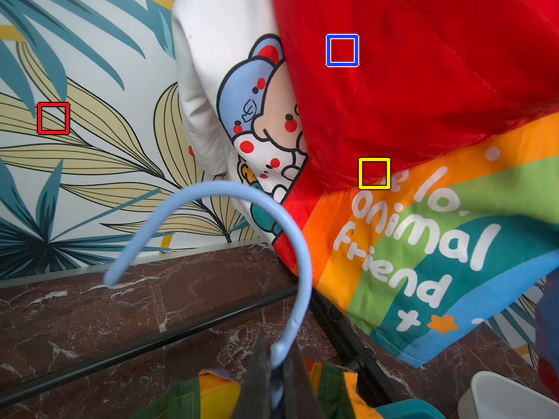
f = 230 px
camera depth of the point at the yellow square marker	0.20 m
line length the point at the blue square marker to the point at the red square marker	0.44 m
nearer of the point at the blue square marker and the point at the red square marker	the point at the blue square marker
